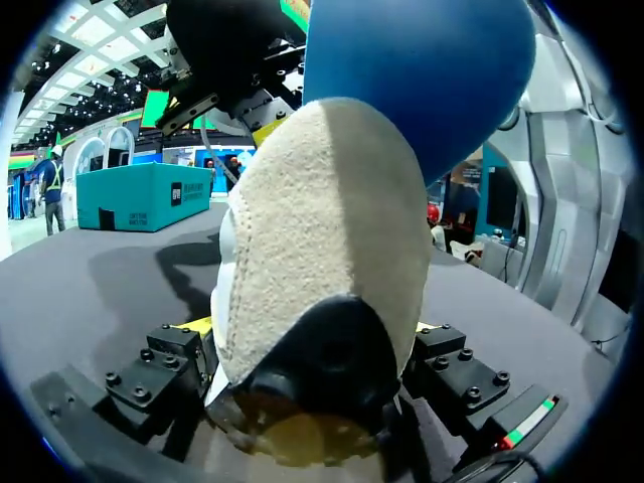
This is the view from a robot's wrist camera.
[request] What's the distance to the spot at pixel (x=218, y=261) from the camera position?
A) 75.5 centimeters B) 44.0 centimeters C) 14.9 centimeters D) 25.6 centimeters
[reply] D) 25.6 centimeters
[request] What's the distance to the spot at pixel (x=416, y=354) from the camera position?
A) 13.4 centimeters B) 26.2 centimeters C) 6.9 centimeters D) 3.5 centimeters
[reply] C) 6.9 centimeters
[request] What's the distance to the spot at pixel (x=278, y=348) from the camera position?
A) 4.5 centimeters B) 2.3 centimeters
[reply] A) 4.5 centimeters
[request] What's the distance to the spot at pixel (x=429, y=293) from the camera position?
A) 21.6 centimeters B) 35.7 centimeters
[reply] A) 21.6 centimeters
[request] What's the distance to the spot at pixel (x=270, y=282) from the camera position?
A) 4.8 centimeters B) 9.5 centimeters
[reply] A) 4.8 centimeters
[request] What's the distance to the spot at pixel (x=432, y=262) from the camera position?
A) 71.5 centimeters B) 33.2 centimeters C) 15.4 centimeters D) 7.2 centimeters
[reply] B) 33.2 centimeters
